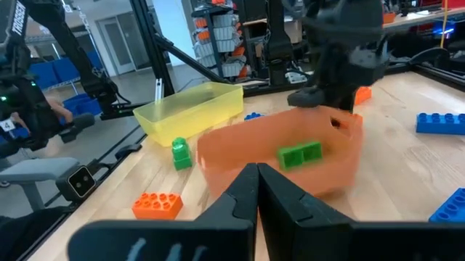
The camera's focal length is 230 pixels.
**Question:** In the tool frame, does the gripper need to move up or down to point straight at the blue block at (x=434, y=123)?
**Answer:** down

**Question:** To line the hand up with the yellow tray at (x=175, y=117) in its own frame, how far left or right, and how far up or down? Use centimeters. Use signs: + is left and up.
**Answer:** (13.9, -9.6)

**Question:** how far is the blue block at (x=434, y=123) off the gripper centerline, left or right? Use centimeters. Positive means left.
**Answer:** -30.3

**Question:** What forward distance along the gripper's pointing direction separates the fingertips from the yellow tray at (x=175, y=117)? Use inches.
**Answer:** 15.7

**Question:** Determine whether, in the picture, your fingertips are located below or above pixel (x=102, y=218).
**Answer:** above

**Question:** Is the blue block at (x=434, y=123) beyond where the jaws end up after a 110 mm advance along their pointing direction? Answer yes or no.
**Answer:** yes

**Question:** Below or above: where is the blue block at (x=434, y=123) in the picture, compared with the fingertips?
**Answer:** above

